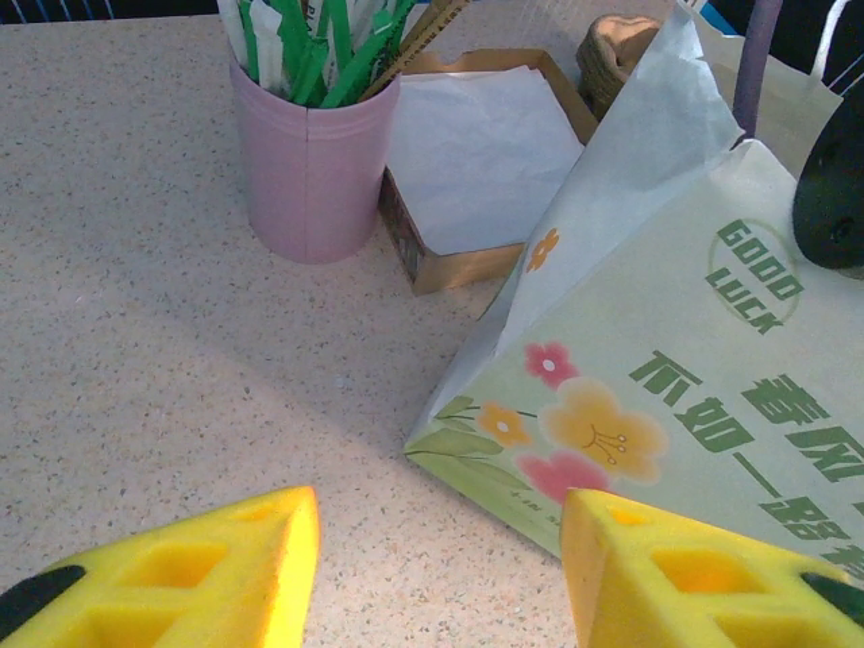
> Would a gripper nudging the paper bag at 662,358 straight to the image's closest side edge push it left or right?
right
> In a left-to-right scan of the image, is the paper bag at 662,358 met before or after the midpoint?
after
